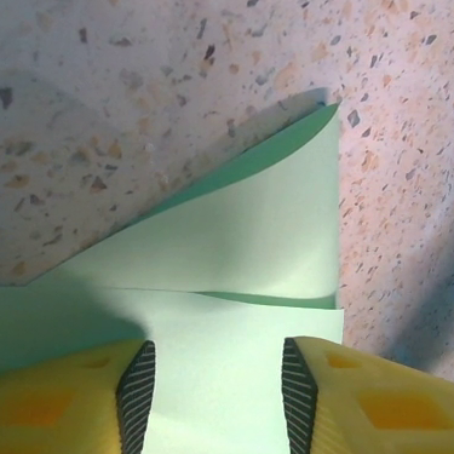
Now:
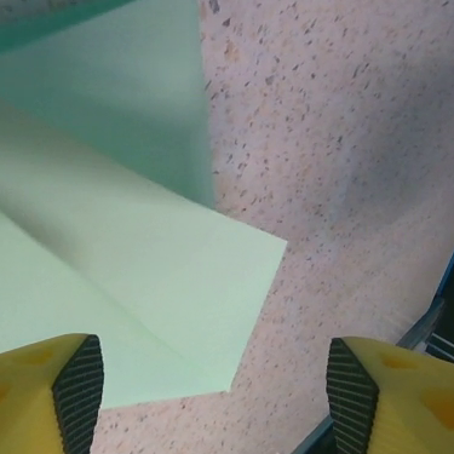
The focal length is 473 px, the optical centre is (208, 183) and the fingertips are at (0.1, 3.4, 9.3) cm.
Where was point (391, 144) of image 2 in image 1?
out of view
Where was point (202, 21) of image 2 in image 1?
[340, 139]
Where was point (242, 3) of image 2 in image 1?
[386, 105]
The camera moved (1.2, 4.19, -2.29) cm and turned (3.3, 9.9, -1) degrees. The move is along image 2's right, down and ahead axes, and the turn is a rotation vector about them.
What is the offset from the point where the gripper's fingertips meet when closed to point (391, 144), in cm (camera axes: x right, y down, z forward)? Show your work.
In image 1: out of view, so can't triangulate
Estimated depth ≈ 27.3 cm
Right of the camera = (x - centre x) * depth / focal length = (391 - 208) * 27.3 / 473 = 10.6 cm
Down from the camera = (y - centre y) * depth / focal length = (144 - 183) * 27.3 / 473 = -2.3 cm
Offset = (right, down, depth) - fingertips = (10.6, -2.3, 27.3) - (0.1, 3.4, 9.3) = (10.5, -5.7, 18.0) cm
Between the fingers? no
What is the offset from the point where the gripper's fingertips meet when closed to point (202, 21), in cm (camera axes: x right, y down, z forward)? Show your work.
In image 1: (340, 139)
Lens distortion: small
Corrected for the turn = (340, 139) rotated by (-3.3, -9.9, 1) degrees = (255, 169)
Shift in y = 169 - 21 = 148 px
Pixels from centre = 169 - 183 = -14 px
Depth = (focal length * move down - pixels from centre * move ahead) / shift = (473 * 4.19 - (-14) * (-2.29)) / 148 = (1981.87 - 32.06) / 148 = 1949.81 / 148 = 13.2 cm
Right of the camera = (x - centre x) * depth / focal length = (202 - 208) * 13.2 / 473 = -0.2 cm
Down from the camera = (y - centre y) * depth / focal length = (21 - 183) * 13.2 / 473 = -4.5 cm
Offset = (right, down, depth) - fingertips = (-0.2, -4.5, 13.2) - (0.1, 3.4, 9.3) = (-0.3, -7.9, 3.9) cm
Between the fingers? no
